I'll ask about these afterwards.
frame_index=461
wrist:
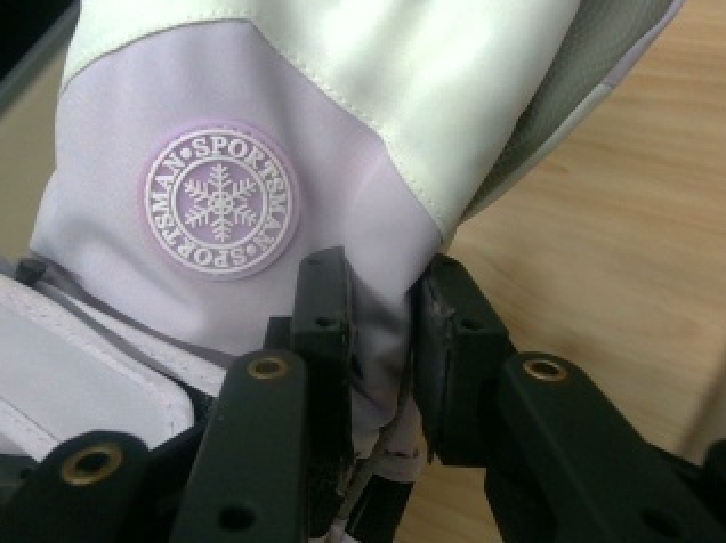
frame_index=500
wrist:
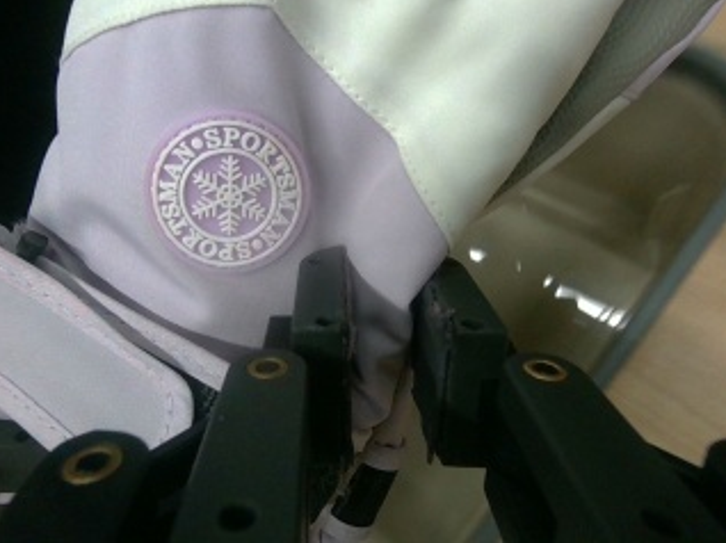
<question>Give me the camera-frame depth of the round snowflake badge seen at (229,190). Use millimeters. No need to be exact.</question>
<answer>87</answer>
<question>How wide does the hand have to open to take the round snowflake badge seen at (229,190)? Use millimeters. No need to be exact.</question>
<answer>26</answer>
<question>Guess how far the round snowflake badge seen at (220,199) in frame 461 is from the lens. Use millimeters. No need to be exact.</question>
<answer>89</answer>
